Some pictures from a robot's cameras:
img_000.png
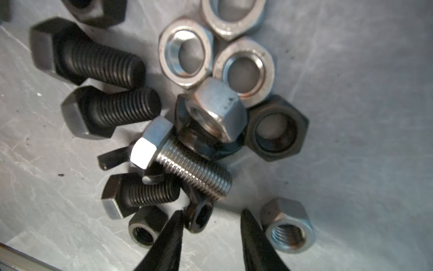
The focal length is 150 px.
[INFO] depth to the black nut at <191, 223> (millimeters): 82
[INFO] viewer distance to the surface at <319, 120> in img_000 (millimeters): 69
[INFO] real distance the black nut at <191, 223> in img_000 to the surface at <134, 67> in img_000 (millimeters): 78
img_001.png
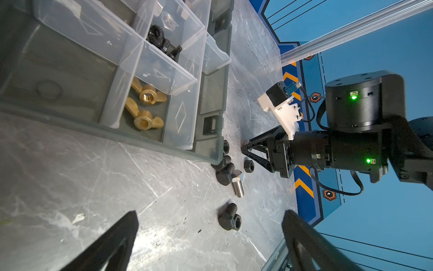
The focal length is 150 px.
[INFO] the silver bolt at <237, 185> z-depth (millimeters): 288
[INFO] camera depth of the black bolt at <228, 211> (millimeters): 264
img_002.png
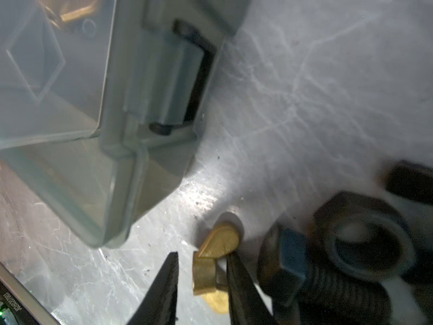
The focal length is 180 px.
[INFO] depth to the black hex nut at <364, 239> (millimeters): 74
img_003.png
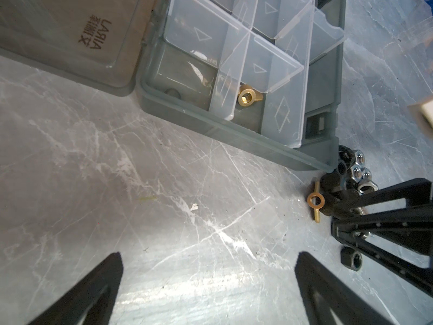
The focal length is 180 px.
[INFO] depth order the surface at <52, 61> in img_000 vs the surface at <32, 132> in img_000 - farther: surface at <32, 132> in img_000
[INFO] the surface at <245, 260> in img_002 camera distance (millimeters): 95
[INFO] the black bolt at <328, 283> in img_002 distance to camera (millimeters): 67
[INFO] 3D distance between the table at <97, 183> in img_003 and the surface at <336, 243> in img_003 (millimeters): 292
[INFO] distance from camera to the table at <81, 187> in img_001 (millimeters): 130
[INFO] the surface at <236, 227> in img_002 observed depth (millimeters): 93
